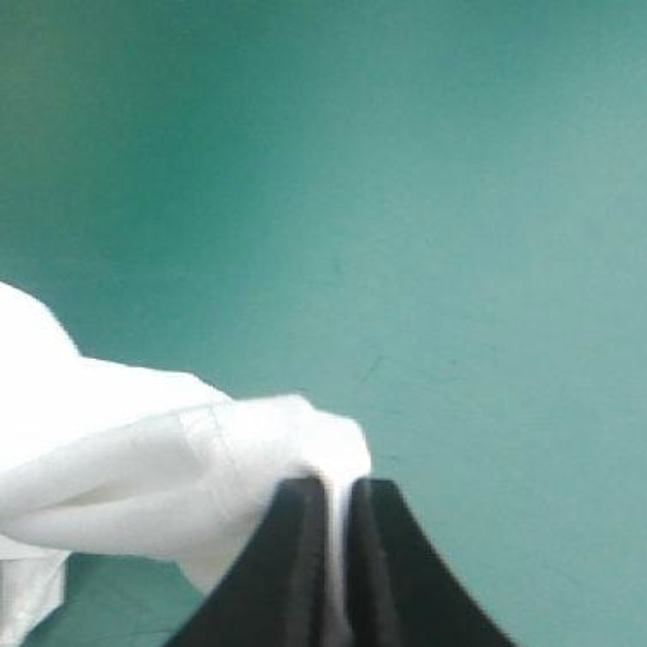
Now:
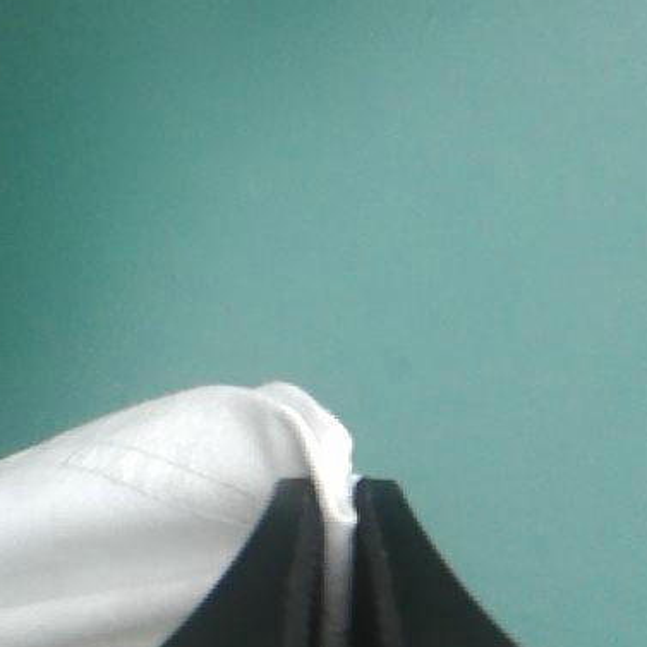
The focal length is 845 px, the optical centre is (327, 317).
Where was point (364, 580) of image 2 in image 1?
on the gripper
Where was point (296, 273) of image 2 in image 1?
[536, 146]
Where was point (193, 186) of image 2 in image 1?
[466, 69]
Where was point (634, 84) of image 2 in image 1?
out of view
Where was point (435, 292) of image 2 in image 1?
out of view
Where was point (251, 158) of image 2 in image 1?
[515, 57]
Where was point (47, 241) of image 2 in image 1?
[351, 88]
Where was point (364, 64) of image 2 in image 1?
[618, 4]
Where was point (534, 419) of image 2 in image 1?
out of view
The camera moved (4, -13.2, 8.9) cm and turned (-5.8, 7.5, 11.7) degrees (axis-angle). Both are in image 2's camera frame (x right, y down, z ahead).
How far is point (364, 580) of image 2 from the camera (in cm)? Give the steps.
Match in image 1: it moves with the camera, so can't triangulate
Depth ~ 9.3 cm
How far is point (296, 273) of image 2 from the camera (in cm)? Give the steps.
Match in image 1: (536, 146)
Lens distortion: small
Corrected for the turn = (536, 146) rotated by (5.8, -7.5, -11.7) degrees = (379, 31)
Parallax in y = 31 - 273 = -242 px
Pixels from centre = 31 - 317 = -286 px
Depth = (focal length * move down - pixels from centre * move ahead) / parallax = (845 * (-13.2) - (-286) * 8.9) / (-242) = (-11154 - (-2545.4)) / (-242) = -8608.6 / (-242) = 35.6 cm
